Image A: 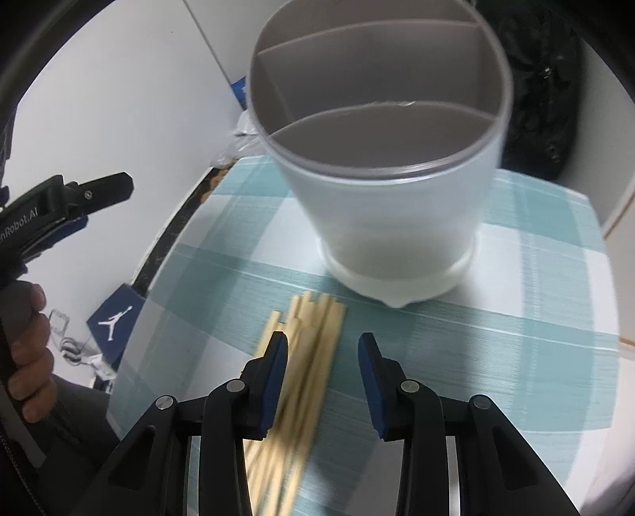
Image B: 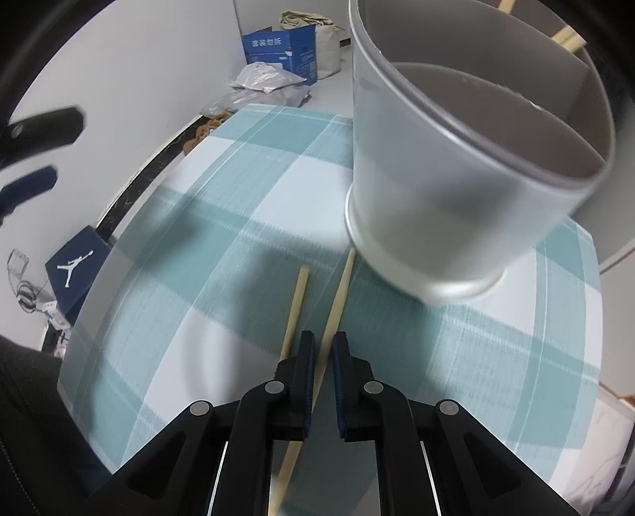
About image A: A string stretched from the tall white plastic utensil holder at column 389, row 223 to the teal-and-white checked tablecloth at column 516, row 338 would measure 4.6 inches.
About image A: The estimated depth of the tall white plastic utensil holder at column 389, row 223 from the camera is 3.3 inches.
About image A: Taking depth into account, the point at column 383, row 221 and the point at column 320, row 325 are 3.5 inches apart.
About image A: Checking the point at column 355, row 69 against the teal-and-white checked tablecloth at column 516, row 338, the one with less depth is the point at column 355, row 69.
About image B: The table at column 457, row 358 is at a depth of 4.6 inches.
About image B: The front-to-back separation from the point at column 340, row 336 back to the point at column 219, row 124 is 24.6 inches.
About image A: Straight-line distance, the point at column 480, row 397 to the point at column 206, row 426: 3.5 inches.
